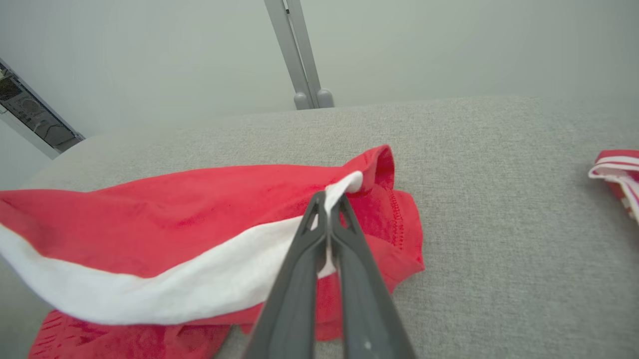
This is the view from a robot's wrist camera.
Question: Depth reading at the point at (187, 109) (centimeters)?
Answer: 79.7 cm.

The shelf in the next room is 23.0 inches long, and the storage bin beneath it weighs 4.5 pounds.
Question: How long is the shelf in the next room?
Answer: The shelf in the next room is 23.0 inches long.

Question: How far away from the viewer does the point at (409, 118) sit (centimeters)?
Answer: 27.9 cm.

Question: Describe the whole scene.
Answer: A dark gripper reaches over a grey, speckled surface where red and white fabric is bunched up. More red fabric with white stripes lies at the right edge. Behind the surface are pale panels with a metal strip between them, and a dark panel is partly visible at the upper left.

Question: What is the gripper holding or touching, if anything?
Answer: The gripper's jaws are pinching the white edge of a piece of red fabric.

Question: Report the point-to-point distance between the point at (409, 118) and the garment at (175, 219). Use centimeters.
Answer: 24.9 cm.

